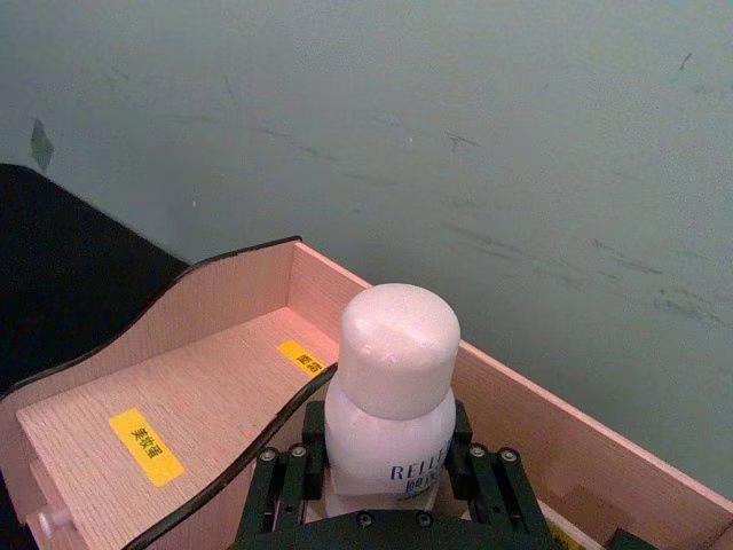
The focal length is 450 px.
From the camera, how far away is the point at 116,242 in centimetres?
53.9

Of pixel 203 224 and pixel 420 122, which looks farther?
pixel 203 224

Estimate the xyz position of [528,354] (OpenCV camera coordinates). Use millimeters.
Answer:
(118, 57, 322)

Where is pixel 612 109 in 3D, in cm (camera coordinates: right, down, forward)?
(13.7, -9.1, 24.6)

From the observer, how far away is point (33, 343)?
1.229 feet

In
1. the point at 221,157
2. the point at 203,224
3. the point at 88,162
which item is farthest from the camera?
the point at 88,162

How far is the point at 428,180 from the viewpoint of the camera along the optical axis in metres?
0.322

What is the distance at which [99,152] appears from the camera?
56.8 centimetres

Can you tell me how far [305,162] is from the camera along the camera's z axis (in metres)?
0.382

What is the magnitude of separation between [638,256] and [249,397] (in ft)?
0.786

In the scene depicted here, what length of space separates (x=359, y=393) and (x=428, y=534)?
0.133ft

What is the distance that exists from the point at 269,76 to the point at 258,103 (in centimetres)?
2.7

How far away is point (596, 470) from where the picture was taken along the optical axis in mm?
209

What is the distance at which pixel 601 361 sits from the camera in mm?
294

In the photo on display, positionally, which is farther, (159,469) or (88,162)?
(88,162)

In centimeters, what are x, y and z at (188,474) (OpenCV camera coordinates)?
(-8.1, 9.2, 20.6)

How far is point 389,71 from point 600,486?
0.912ft

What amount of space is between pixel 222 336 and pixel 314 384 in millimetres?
112

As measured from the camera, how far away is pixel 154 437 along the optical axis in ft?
0.721

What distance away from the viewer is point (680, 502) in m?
0.187

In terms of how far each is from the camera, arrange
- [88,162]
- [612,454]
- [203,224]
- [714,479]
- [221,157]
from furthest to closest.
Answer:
[88,162] > [203,224] > [221,157] > [714,479] > [612,454]

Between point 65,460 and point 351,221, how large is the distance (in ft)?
0.815

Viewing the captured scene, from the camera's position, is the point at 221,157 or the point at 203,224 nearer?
the point at 221,157
